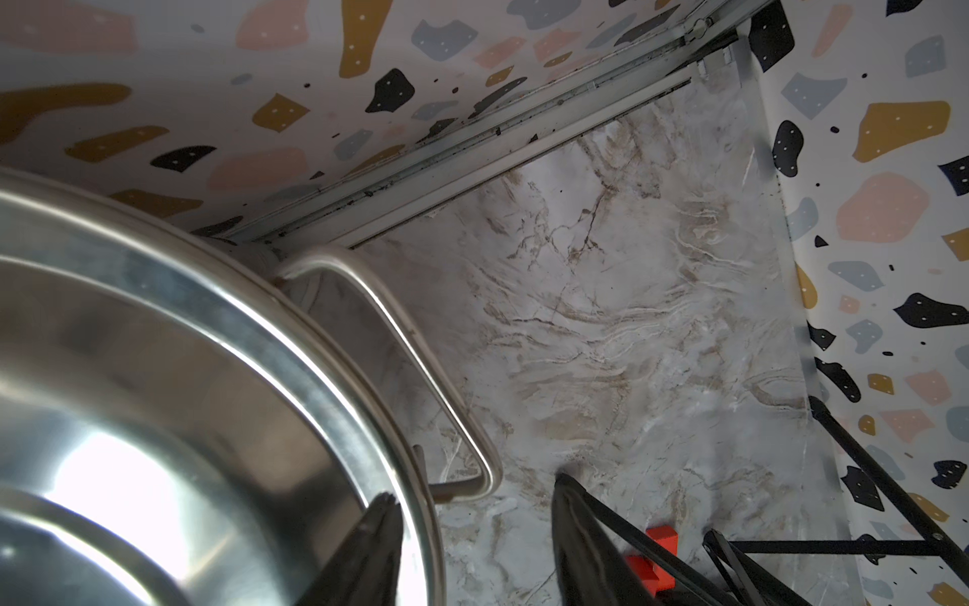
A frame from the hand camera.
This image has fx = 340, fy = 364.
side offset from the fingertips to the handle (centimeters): left 4.3
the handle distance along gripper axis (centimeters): 3.1
